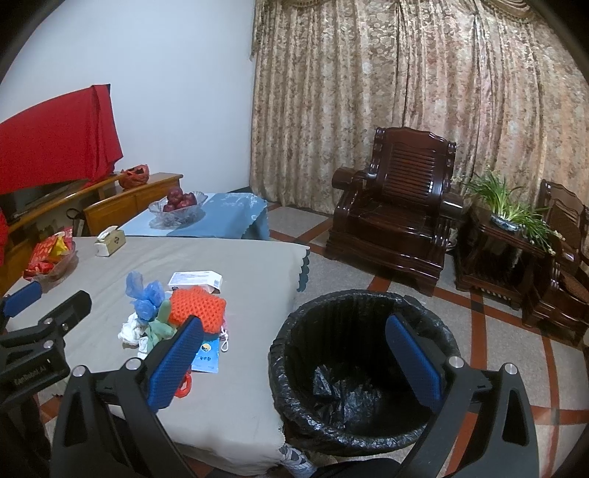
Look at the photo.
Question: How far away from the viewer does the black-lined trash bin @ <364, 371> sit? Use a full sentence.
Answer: The range from the camera to the black-lined trash bin @ <364, 371> is 0.5 m.

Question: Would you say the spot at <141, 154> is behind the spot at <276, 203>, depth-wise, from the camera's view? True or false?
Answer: false

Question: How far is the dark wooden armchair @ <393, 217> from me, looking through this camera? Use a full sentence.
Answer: The range from the camera to the dark wooden armchair @ <393, 217> is 1.4 m.

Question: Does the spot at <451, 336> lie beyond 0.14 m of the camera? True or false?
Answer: true

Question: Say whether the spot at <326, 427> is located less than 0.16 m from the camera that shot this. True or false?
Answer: false

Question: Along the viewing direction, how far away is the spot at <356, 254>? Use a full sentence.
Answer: From the viewpoint of this photo, the spot at <356, 254> is 1.4 m away.

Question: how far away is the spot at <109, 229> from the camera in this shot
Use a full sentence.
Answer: The camera is separated from the spot at <109, 229> by 0.6 m.

